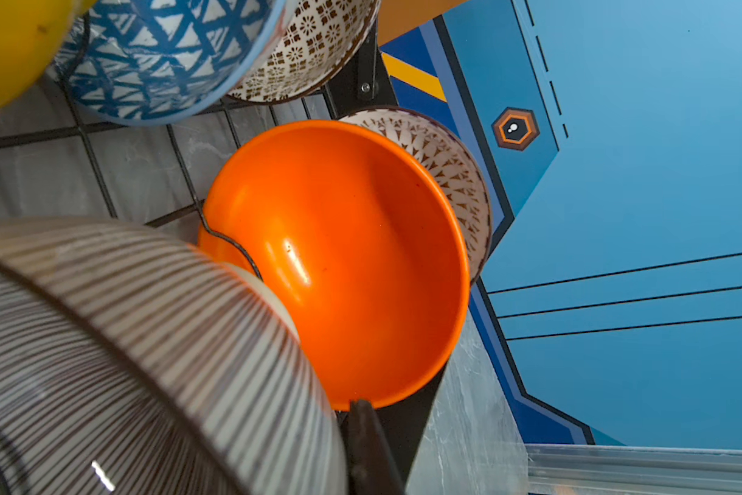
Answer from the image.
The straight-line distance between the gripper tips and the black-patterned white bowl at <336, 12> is 6.0in.
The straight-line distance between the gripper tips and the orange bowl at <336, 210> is 3.9in.
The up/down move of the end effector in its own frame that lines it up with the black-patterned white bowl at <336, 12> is 2.9in up.
